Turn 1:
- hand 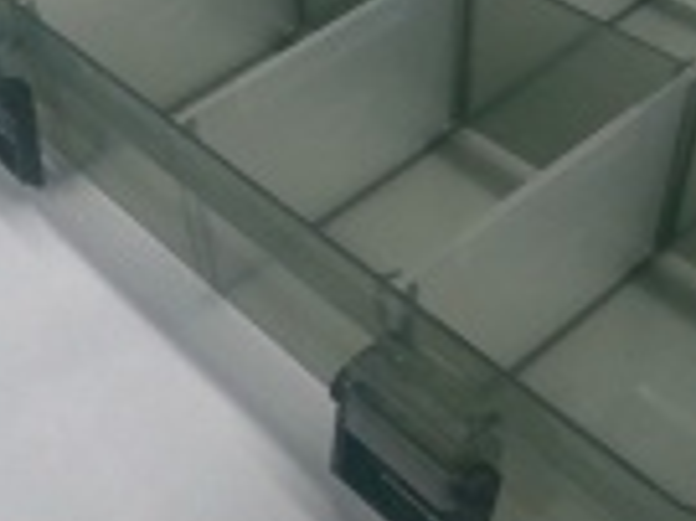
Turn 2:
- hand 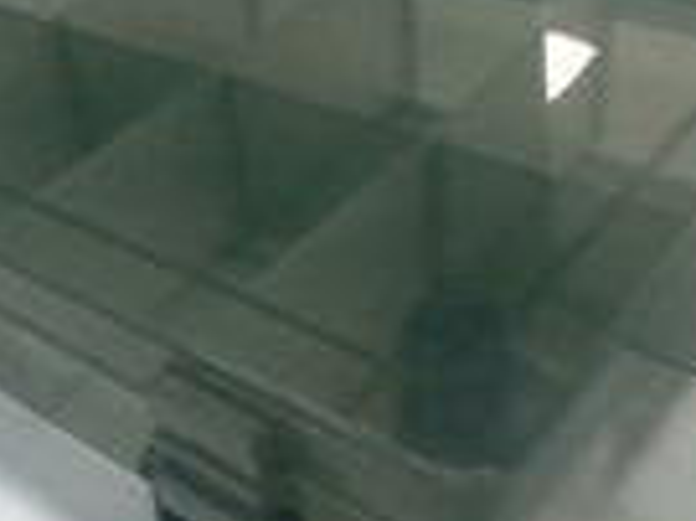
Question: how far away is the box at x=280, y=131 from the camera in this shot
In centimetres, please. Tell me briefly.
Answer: Roughly 21 cm from the viewpoint.

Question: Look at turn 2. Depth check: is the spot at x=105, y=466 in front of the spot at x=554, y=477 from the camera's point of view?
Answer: No.

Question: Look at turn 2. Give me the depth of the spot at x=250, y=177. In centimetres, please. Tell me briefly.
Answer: Looks like 22 cm.

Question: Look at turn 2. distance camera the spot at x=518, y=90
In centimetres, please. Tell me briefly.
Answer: Roughly 21 cm.

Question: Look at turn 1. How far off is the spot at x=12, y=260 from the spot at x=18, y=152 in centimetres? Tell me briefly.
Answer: roughly 2 cm

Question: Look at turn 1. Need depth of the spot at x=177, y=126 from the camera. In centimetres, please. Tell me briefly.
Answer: Its depth is about 17 cm.

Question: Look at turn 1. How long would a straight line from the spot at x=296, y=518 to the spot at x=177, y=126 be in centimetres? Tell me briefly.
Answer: 6 cm

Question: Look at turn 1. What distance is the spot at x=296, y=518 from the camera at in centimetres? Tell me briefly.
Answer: It's 17 cm away.

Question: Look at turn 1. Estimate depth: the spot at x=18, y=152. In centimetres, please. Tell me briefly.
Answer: It's 22 cm away.

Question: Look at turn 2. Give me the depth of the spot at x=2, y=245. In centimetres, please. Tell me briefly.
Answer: It's about 17 cm away.

